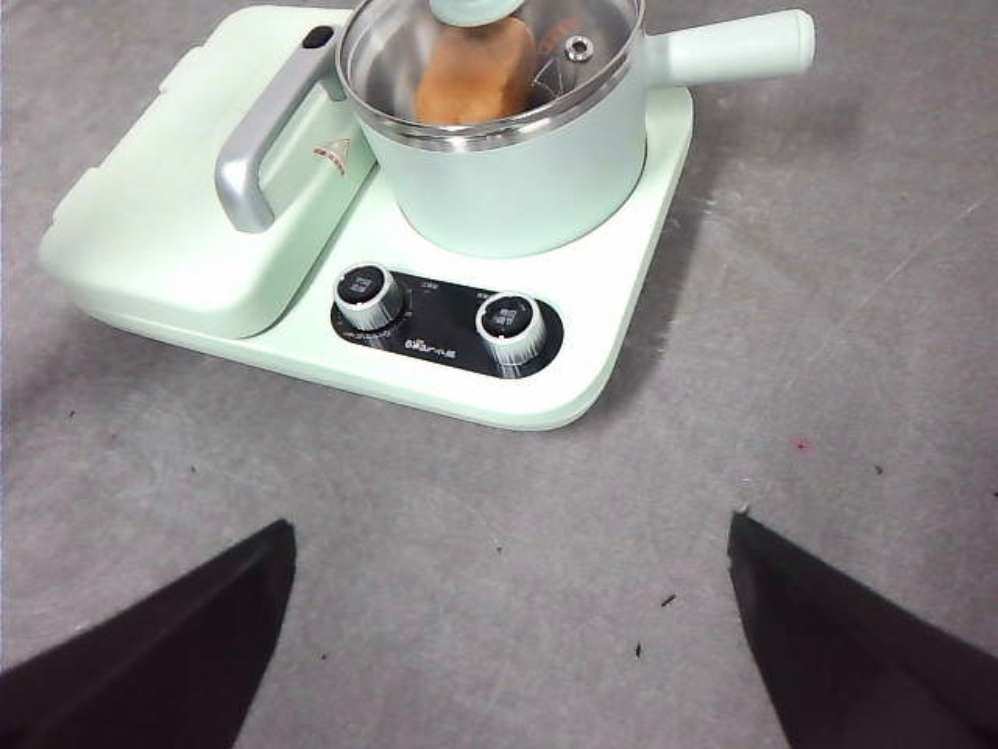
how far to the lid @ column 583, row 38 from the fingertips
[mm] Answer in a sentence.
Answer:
The distance from the fingertips to the lid @ column 583, row 38 is 276 mm.
